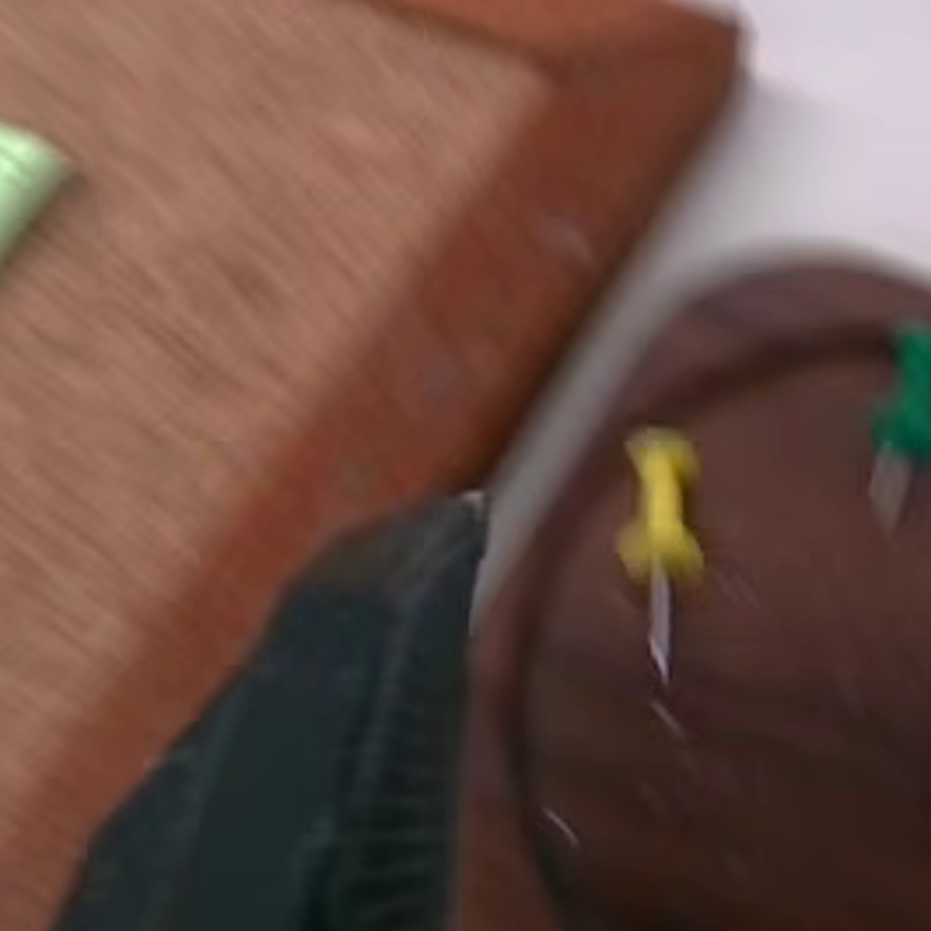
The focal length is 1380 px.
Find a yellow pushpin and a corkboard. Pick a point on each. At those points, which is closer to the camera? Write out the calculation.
Yellow pushpin: pixel (659, 551), depth: about 14.1 cm
Corkboard: pixel (372, 138), depth: about 16.6 cm
Compare the depths: 14.1 < 16.6
Closer: yellow pushpin
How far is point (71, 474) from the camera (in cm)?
14.1
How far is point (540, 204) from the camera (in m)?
0.159
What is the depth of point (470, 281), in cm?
15.3
